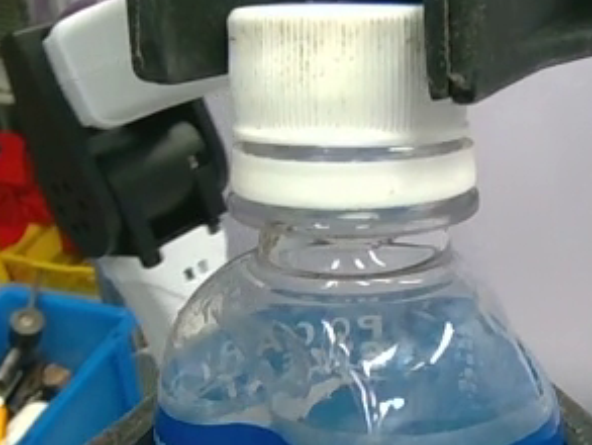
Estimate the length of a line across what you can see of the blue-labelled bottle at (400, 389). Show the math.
Real size ≈ 5.2 cm
Edge pixels: (160, 389), (550, 389)
Apparent size = 550 - 160 = 390 px
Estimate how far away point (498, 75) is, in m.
0.086
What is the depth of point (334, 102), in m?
0.089
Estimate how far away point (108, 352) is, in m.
0.715
